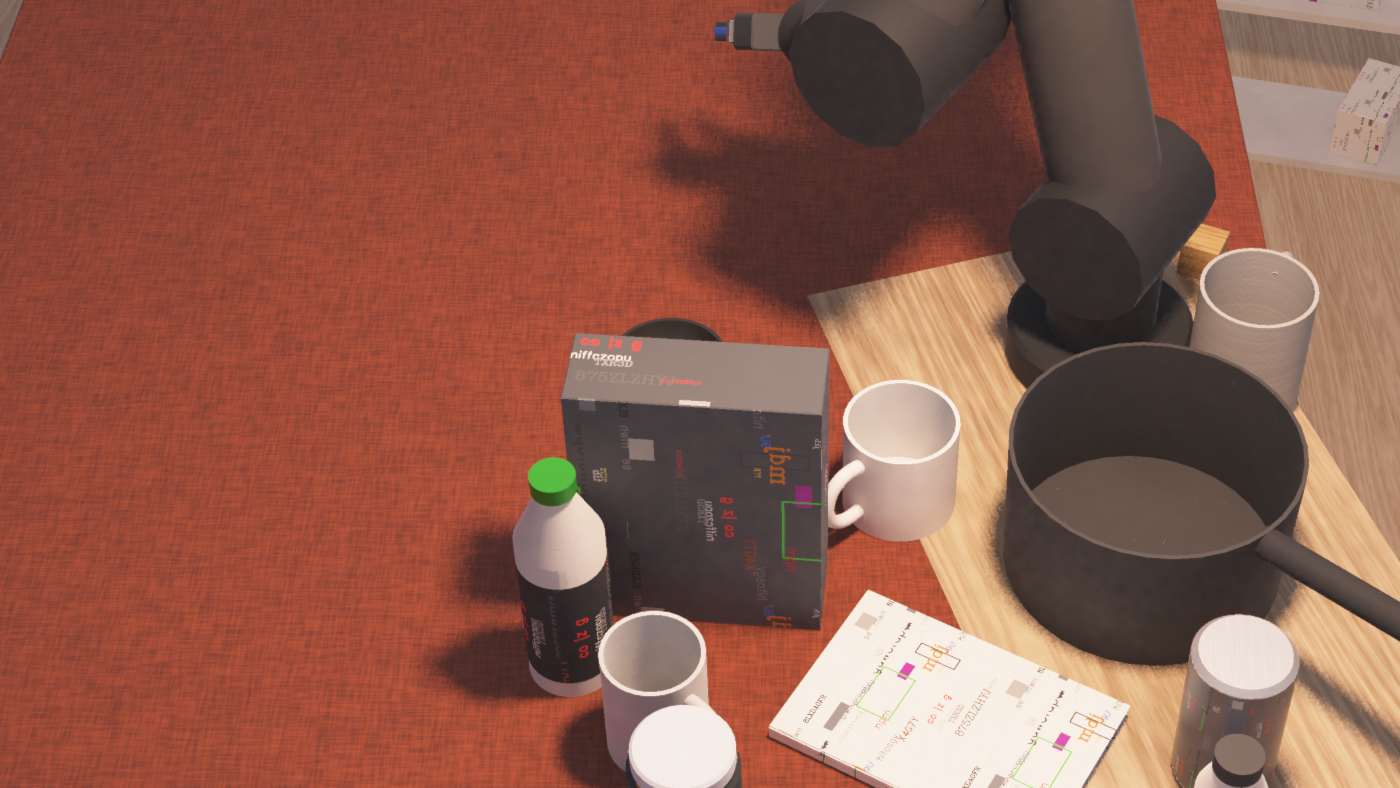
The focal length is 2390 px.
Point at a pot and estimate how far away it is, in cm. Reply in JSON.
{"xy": [1159, 490], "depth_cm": 173.0}
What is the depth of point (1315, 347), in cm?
297.1
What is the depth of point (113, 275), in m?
1.935
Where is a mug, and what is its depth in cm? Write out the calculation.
Location: (1258, 301)
Endpoints: (1195, 311), (1310, 335)
Apparent size = sqrt((1310 - 1195)^2 + (335 - 311)^2) = 117 px
Real size: about 8.2 cm
Depth = focal length * real size / apparent size = 2390 * 8.2 / 117 = 167.5 cm
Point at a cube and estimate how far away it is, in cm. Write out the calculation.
Location: (1202, 250)
Endpoints: (1184, 274), (1220, 229)
Apparent size = sqrt((1220 - 1184)^2 + (274 - 229)^2) = 58 px
Real size: about 4.5 cm
Depth = focal length * real size / apparent size = 2390 * 4.5 / 58 = 185.4 cm
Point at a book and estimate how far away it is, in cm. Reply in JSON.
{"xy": [943, 709], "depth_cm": 159.1}
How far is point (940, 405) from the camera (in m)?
1.702
